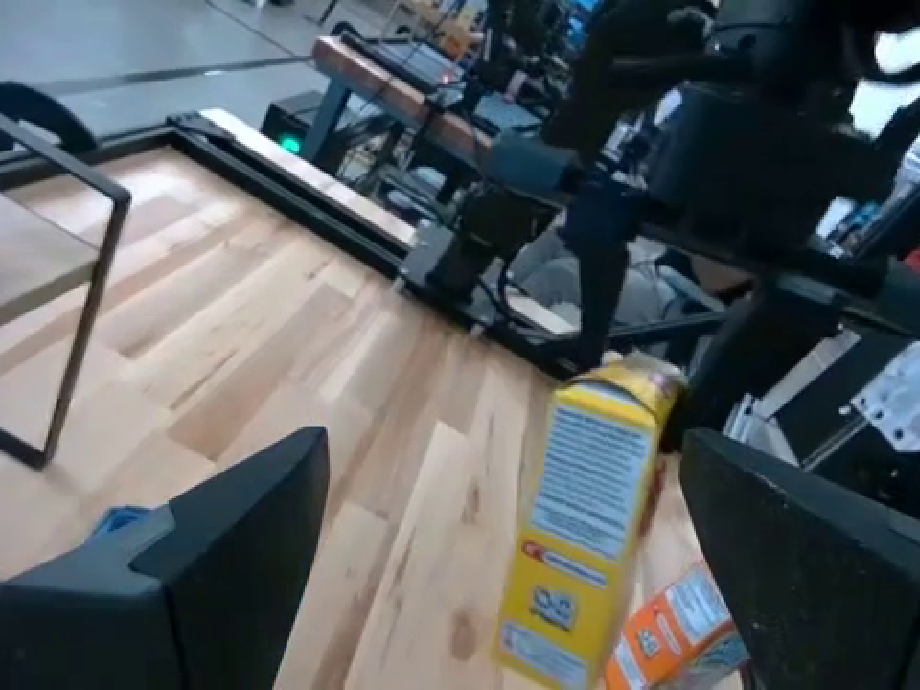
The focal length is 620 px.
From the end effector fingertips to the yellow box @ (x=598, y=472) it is 123 mm.
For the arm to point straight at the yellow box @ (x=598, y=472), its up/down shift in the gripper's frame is 62 mm down.
